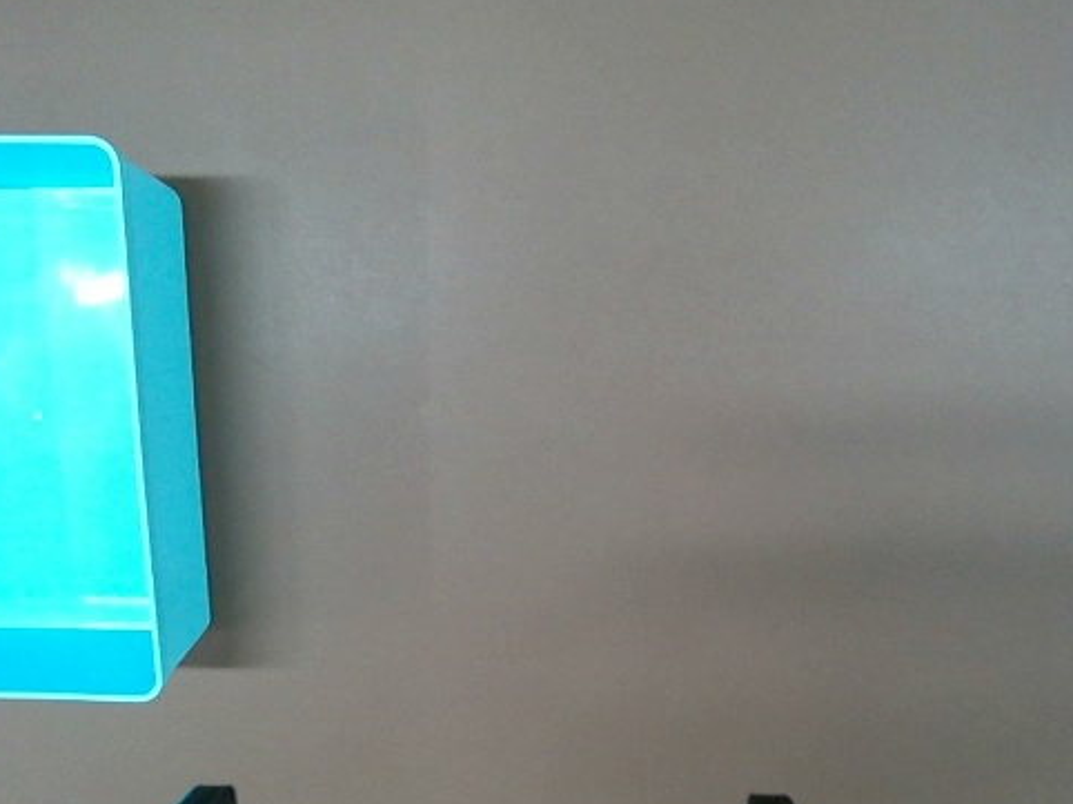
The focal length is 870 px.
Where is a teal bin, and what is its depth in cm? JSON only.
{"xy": [18, 528], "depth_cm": 61.0}
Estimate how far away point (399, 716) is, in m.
0.63
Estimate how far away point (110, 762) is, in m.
0.65
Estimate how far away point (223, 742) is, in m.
0.64
